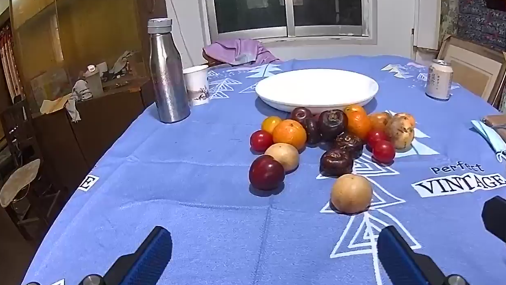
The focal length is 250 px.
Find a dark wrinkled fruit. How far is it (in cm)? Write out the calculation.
Position in the image: (337, 160)
Edge pixels: (320, 161), (352, 163)
Span in pixels = sqrt((352 - 320)^2 + (163 - 161)^2) = 32 px
Real span: about 4.0 cm
Distance = focal length * real span / span in pixels = 250 * 4.0 / 32 = 31.2 cm
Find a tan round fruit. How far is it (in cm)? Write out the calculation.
Position in the image: (351, 195)
Edge pixels: (347, 213), (355, 174)
Span in pixels = sqrt((355 - 347)^2 + (213 - 174)^2) = 40 px
Real span: about 4.0 cm
Distance = focal length * real span / span in pixels = 250 * 4.0 / 40 = 25.0 cm
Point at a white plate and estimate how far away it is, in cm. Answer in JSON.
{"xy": [317, 90], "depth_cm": 54.9}
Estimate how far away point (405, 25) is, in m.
1.39
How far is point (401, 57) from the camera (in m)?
0.79
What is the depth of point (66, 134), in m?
1.15
